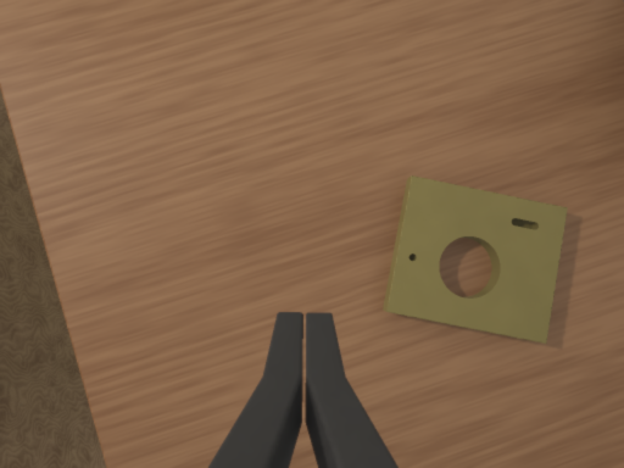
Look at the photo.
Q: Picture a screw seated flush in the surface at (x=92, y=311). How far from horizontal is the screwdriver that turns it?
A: About 90 degrees
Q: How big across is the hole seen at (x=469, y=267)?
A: About 41 mm
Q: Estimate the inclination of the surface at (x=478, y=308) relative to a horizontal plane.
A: About 0 degrees
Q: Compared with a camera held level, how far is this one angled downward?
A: About 85 degrees
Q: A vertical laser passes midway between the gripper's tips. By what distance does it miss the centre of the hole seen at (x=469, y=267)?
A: About 113 mm
